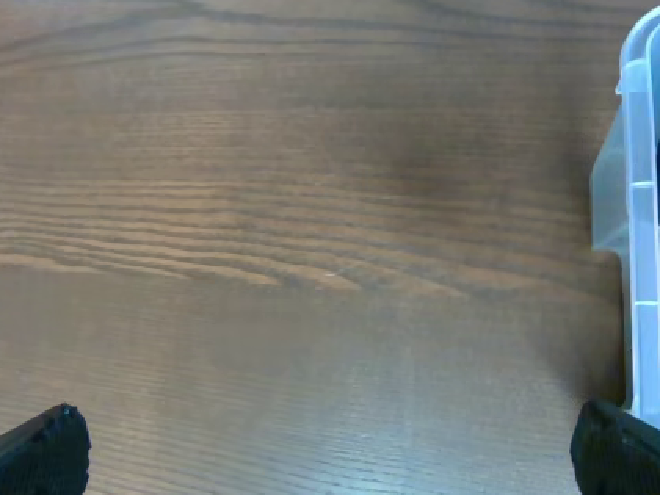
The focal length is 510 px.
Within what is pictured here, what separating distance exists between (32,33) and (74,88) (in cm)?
9.2

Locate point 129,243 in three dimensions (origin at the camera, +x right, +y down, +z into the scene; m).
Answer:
(-0.168, -0.003, 0.421)

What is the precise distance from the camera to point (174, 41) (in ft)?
1.501

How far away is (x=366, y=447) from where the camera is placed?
0.344 metres

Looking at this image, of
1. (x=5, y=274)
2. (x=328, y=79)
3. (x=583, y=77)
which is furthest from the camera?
(x=5, y=274)

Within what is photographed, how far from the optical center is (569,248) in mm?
343

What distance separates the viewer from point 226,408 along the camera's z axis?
14.65 inches

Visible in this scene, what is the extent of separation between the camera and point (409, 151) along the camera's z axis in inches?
15.11

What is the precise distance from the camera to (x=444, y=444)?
13.12 inches

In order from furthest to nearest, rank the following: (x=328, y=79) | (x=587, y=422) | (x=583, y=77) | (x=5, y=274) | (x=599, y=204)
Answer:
1. (x=5, y=274)
2. (x=328, y=79)
3. (x=583, y=77)
4. (x=599, y=204)
5. (x=587, y=422)

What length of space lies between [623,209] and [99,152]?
0.409 metres

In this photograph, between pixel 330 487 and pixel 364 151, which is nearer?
pixel 330 487

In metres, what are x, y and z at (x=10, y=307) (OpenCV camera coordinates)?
(-0.280, 0.053, 0.436)

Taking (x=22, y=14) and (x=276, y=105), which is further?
(x=22, y=14)

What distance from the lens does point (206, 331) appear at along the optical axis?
1.276 ft

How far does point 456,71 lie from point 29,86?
1.322 ft

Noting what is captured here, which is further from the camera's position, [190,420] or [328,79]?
[328,79]

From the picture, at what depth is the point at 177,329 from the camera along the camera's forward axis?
1.294 feet

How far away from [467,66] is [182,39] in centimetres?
25.2

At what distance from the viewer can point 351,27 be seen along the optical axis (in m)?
0.419

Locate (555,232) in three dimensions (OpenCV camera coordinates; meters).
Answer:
(0.153, -0.010, 0.347)

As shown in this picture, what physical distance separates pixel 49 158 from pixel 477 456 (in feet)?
1.428

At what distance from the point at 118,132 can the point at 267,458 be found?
305mm
